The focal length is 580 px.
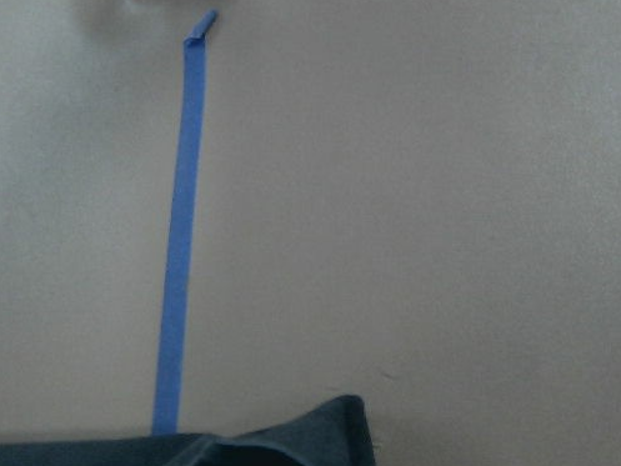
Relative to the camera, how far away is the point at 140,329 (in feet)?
0.711

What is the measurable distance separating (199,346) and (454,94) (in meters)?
0.127

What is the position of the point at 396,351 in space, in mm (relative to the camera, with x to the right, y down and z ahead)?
(27, 38, 183)

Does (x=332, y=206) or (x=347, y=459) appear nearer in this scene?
(x=347, y=459)

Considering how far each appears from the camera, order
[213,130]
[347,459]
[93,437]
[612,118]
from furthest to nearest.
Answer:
[213,130], [93,437], [612,118], [347,459]

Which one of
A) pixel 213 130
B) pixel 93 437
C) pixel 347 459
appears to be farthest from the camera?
pixel 213 130

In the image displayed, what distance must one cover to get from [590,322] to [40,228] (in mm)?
212

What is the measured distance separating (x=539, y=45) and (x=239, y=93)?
0.113m

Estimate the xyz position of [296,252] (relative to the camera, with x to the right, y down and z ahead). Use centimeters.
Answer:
(-0.5, 0.7, 20.4)

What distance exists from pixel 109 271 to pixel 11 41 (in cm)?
13.9

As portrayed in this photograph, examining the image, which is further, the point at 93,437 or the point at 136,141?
the point at 136,141

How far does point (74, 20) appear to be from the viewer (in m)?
0.274

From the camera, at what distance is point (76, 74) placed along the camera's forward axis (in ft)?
0.868

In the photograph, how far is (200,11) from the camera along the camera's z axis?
249mm

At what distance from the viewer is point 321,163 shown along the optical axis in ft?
0.692

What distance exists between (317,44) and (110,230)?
0.110 m

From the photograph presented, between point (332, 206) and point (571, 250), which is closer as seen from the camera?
point (571, 250)

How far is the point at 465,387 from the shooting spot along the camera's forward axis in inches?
6.74

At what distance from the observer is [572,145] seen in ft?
0.600

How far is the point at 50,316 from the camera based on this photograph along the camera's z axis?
232mm

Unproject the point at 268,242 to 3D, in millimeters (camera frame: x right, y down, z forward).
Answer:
(-15, 4, 209)

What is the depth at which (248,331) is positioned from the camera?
0.202m

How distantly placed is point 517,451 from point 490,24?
0.143m
